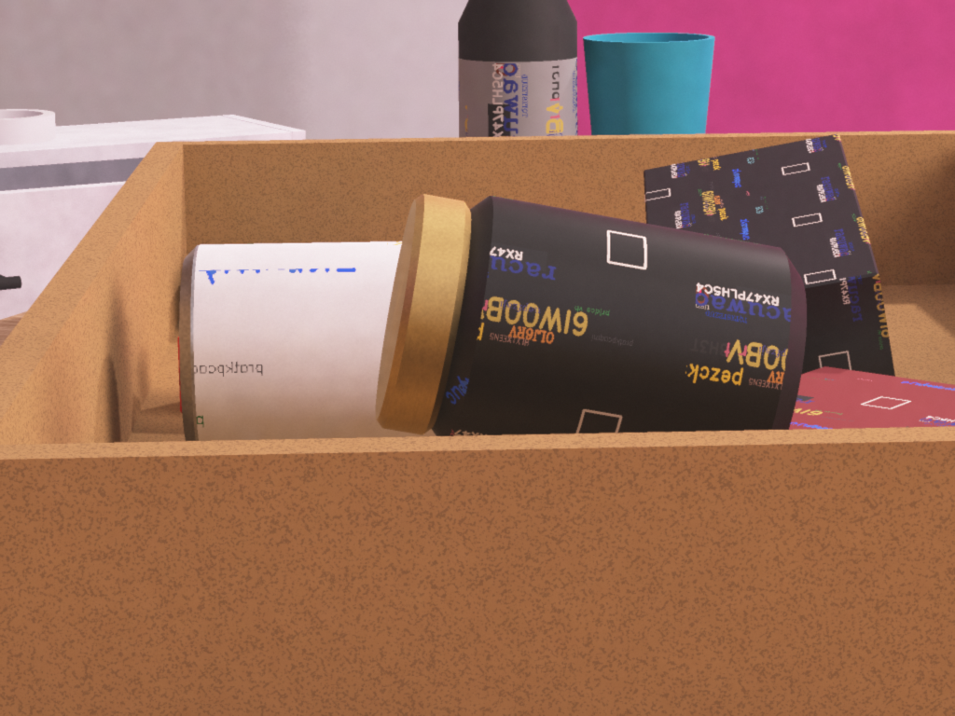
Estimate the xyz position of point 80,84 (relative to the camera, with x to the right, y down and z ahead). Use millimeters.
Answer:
(-732, -505, 4374)

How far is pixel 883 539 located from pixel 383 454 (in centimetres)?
11.6

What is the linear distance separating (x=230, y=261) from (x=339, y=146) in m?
0.32

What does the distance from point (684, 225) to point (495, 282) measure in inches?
12.18

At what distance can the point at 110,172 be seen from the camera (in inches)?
96.05

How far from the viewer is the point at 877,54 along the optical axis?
4.859ft

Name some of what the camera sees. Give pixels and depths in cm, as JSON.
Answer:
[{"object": "jar", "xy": [584, 325], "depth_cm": 61.3}]

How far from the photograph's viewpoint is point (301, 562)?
1.758ft

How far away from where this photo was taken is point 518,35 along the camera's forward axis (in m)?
1.17

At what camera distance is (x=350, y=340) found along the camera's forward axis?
0.77 meters

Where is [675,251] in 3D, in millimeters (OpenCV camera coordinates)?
(53, -28, 629)

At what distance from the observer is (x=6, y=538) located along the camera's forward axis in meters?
0.53

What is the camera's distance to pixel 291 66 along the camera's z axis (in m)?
4.26

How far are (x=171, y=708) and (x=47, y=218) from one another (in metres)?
1.57

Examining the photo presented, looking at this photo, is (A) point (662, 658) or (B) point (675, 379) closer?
(A) point (662, 658)

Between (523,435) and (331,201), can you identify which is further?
(331,201)

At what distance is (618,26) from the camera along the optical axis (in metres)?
1.54

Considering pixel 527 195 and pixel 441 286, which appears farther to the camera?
pixel 527 195
